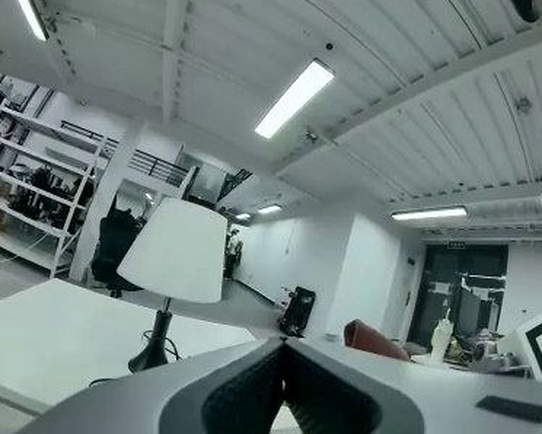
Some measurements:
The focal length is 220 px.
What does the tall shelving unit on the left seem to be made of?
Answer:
White-painted metal
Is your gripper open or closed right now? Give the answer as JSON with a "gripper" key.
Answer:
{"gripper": "closed"}
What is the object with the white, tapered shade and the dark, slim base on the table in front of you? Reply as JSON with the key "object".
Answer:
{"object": "table lamp"}
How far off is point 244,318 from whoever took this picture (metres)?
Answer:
3.5
